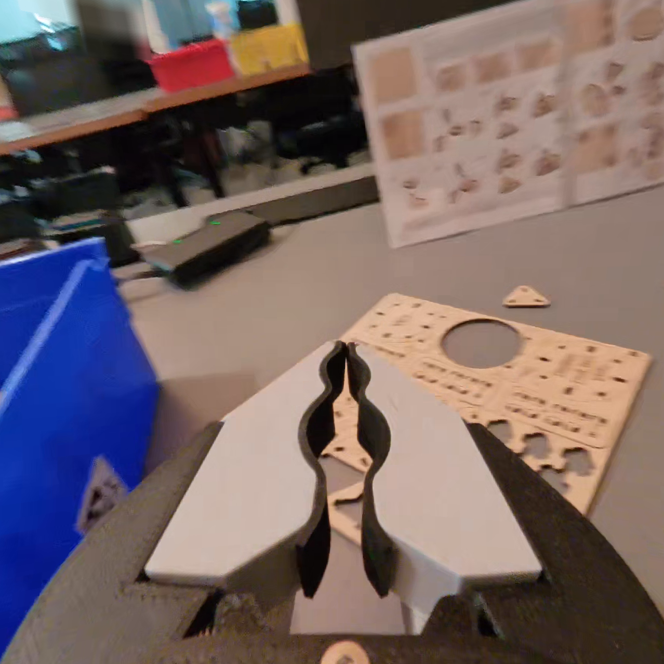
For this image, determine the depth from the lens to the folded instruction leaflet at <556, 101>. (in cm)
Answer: approximately 39.5 cm
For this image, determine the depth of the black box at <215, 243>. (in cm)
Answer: approximately 44.9 cm
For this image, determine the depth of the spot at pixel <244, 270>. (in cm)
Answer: approximately 44.7 cm
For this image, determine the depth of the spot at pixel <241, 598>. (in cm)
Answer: approximately 5.7 cm
